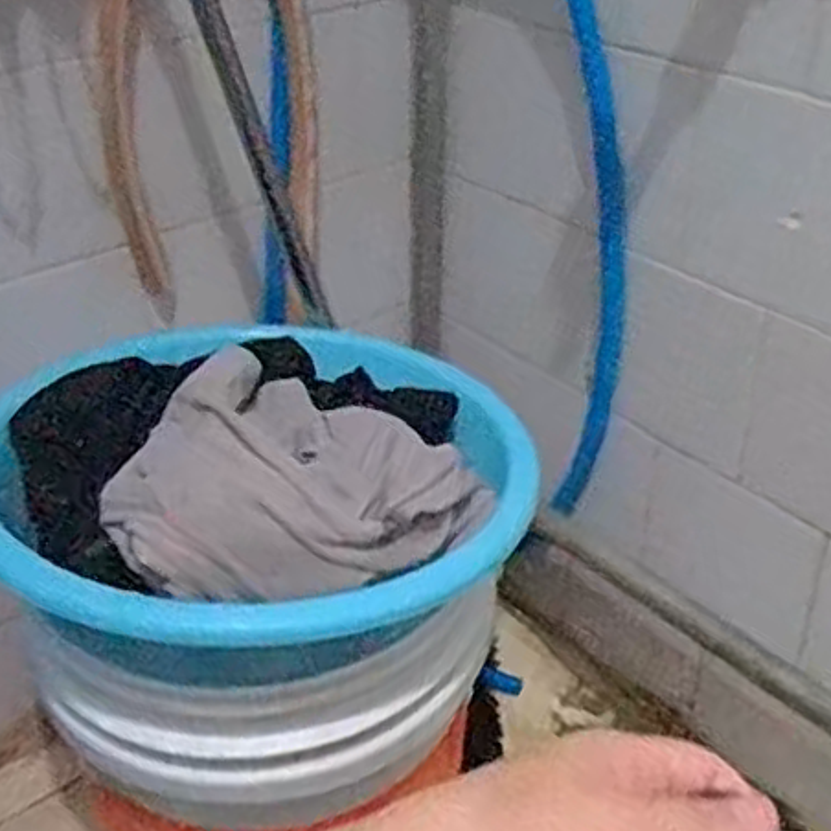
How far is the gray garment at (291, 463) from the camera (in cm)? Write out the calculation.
Edges: (100, 493), (492, 493)
Real size ≈ 21.2 cm
Apparent size = 492 - 100 = 392 px
Focal length ≈ 1050 px
Depth = focal length · real size / apparent size = 1050 · 21.2 / 392 = 56.8 cm
